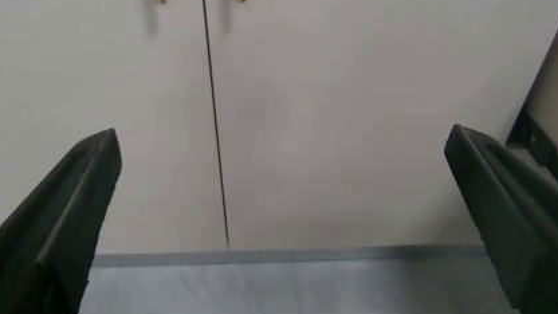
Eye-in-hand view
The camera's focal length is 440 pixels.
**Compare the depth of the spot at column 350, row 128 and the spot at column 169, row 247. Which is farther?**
the spot at column 169, row 247

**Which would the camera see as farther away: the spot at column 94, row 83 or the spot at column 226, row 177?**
the spot at column 226, row 177

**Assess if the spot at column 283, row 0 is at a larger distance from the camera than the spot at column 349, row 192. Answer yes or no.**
no

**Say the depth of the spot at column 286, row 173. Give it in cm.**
66.4cm

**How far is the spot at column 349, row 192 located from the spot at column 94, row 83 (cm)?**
40.9cm

